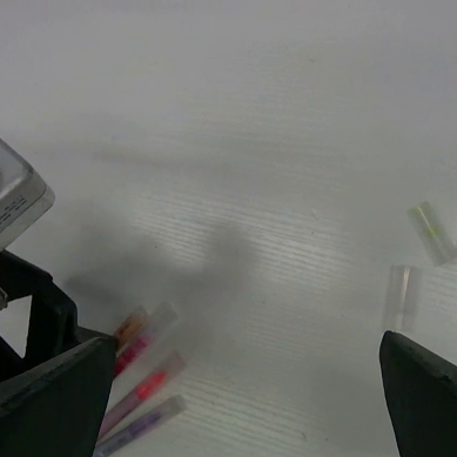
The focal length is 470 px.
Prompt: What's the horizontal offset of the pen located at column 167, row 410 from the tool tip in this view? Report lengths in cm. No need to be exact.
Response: Approximately 6 centimetres left.

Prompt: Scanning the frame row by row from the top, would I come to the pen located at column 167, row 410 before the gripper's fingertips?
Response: No.

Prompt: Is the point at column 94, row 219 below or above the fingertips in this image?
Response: The point at column 94, row 219 appears above the fingertips in the image.

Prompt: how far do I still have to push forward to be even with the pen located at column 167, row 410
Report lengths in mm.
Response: 63 millimetres along the approach axis.

